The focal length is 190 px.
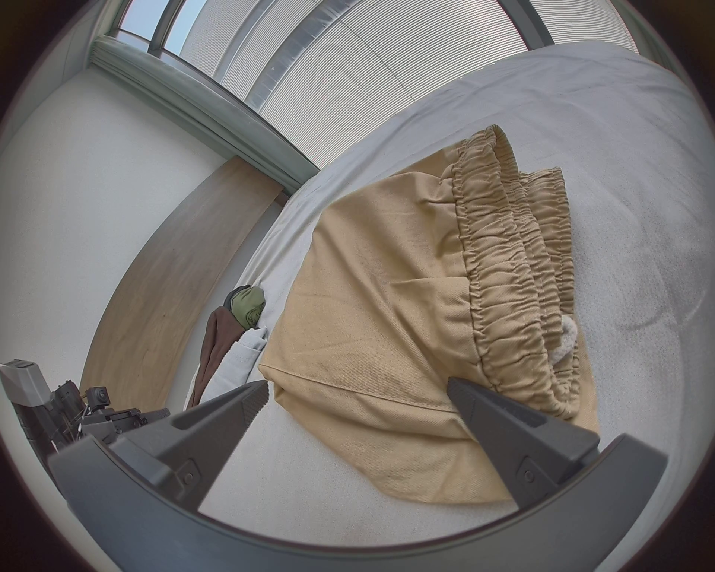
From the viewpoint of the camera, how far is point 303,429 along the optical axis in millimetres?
149

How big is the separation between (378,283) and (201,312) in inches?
36.45

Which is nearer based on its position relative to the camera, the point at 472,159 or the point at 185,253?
the point at 472,159

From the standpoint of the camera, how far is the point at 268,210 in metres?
1.068

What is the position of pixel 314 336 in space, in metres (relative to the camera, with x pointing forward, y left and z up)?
(0.139, 0.031, -0.038)

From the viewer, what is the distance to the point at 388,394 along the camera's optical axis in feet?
0.285

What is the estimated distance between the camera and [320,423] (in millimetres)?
107

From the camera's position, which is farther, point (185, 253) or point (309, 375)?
point (185, 253)

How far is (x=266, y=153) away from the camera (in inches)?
36.01

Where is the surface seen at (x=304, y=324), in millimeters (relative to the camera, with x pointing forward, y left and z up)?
(153, 43, -32)

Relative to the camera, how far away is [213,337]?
0.392 meters

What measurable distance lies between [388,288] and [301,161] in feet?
3.869

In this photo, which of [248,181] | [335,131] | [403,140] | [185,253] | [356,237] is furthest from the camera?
[248,181]

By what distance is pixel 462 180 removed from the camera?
9.6cm

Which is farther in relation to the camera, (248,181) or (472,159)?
(248,181)

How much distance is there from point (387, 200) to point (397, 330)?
0.322 ft

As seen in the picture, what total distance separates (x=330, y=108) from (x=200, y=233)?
904 mm

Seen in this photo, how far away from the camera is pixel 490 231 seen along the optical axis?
0.265ft

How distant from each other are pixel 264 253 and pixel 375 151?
1.798ft

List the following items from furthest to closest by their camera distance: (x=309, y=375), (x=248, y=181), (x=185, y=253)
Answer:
(x=248, y=181)
(x=185, y=253)
(x=309, y=375)

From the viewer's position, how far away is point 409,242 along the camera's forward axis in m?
0.115

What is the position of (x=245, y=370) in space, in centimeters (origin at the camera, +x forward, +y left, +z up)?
(27.7, 18.4, -14.0)

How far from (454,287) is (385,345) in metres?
0.047
